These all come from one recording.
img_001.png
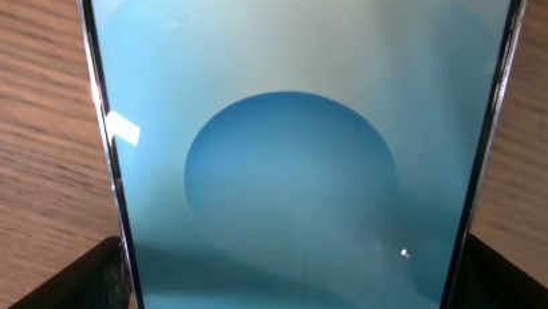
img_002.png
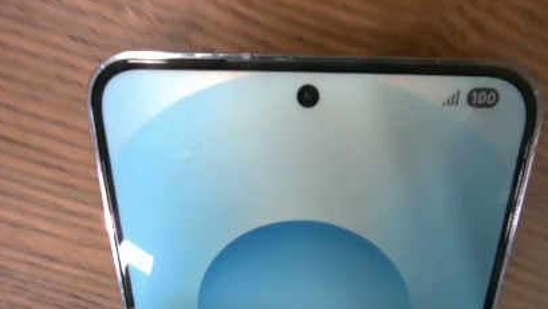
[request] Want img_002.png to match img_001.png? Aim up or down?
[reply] Down
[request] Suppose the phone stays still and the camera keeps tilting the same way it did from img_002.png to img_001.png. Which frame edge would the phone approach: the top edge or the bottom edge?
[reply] The top edge
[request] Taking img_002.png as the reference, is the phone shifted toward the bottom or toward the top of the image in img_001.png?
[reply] Toward the top
